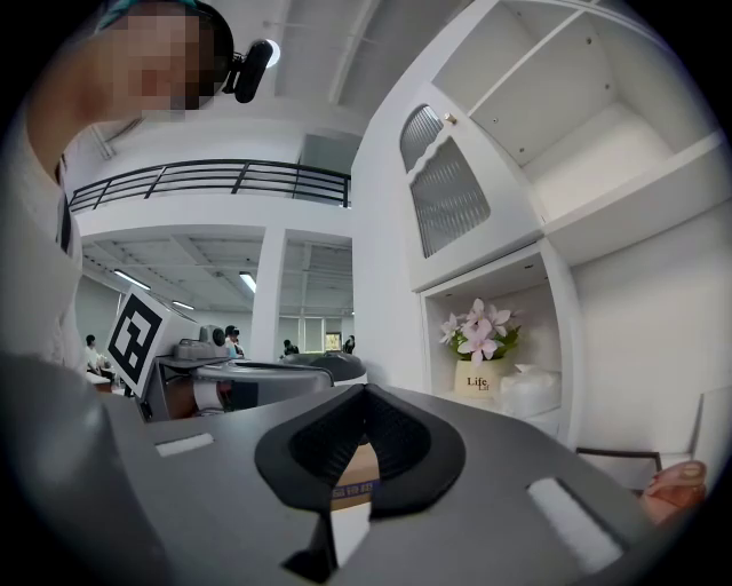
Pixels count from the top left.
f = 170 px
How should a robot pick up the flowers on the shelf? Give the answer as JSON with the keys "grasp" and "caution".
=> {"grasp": "hold the pot firmly by its sides and keep it upright", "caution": "avoid squeezing or pulling the petals and leaves"}
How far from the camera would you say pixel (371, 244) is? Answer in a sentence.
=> It's about 137 cm away.
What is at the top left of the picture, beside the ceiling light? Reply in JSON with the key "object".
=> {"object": "a person wearing a black head-mounted device"}
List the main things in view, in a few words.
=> Potted flowers, white cabinet, black railing, patterned marker, people, gripper
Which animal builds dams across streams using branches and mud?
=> Beavers build dams across streams using branches and mud.
